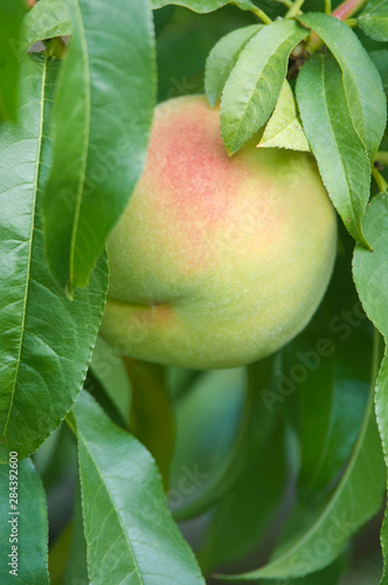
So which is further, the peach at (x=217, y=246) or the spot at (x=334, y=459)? The spot at (x=334, y=459)
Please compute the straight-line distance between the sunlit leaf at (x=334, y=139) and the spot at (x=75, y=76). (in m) 0.087 metres
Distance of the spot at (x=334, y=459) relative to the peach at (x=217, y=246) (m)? 0.118 metres
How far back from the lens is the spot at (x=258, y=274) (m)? 0.313 metres
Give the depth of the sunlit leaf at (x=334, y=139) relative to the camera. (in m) 0.305 metres
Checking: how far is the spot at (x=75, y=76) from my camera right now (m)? 0.250 metres
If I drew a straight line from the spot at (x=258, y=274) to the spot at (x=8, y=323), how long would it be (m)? 0.073 metres
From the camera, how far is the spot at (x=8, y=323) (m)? 0.286 metres
